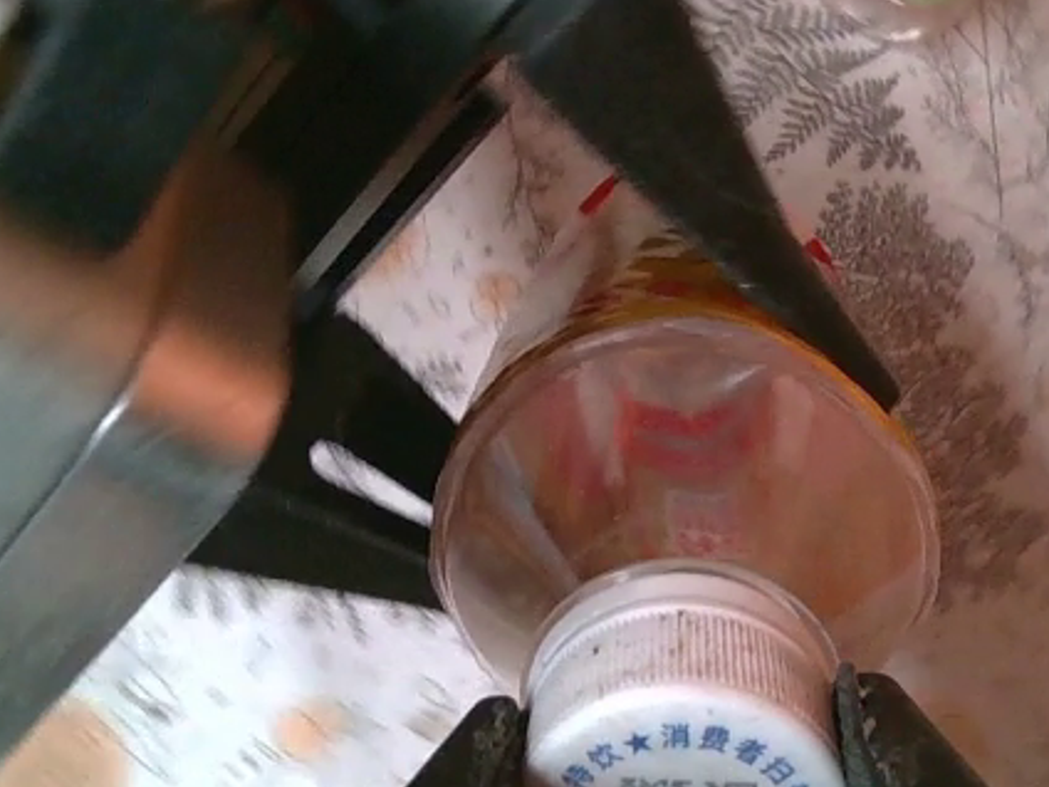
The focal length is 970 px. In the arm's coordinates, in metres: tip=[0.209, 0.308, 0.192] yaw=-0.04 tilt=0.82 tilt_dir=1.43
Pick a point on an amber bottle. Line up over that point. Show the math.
Amber bottle: at (679, 476)
Going straight down, the gripper lands at: (607, 752)
Error right in the image ≈ 0.002 m
Error up in the image ≈ 0.029 m
Image right, in the arm's axes = (cos(yaw), sin(yaw)) = (cos(-0.04), sin(-0.04)) = (0.999, -0.040)
Image up, in the arm's axes = (-sin(yaw), cos(yaw)) = (0.040, 0.999)
Move = error right × image right + error up × image up = 0.002 × (0.999, -0.040) + 0.029 × (0.040, 0.999) = (0.003, 0.029) m
New position = tip + move = (0.209, 0.308) + (0.003, 0.029) = (0.212, 0.337) m
Distance to move = √(0.003² + 0.029²) = 0.029 m
Lined up before the move (within 0.02 m)? 0.029 ≥ 0.02, so no
